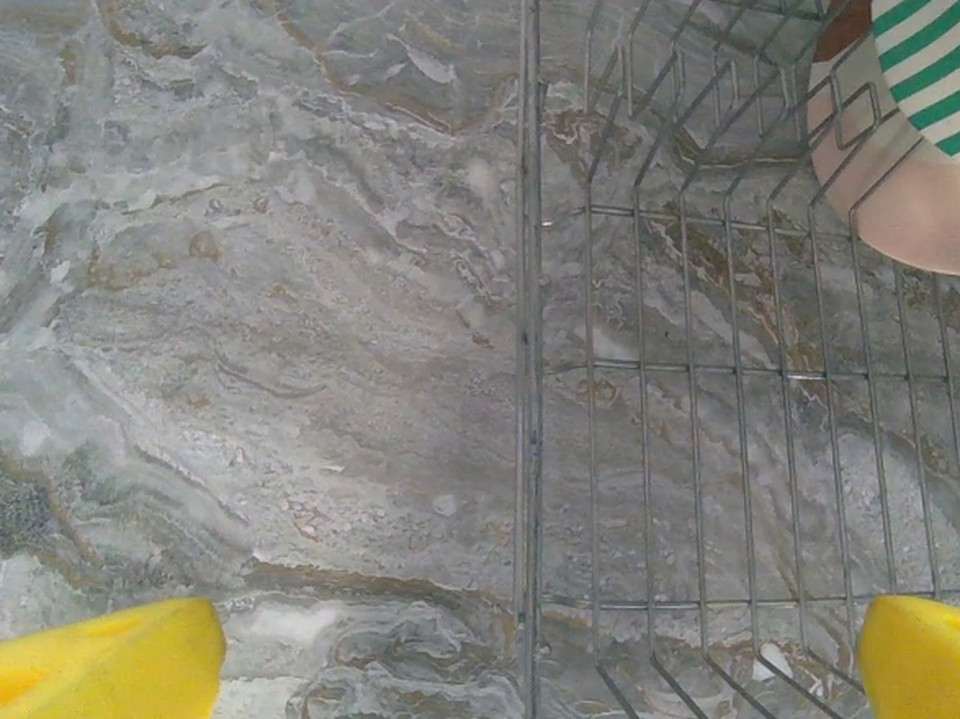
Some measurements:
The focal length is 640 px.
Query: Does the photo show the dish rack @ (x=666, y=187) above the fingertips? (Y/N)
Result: Y
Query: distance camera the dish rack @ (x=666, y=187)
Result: approximately 36.3cm
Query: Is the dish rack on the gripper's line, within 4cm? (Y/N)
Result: N
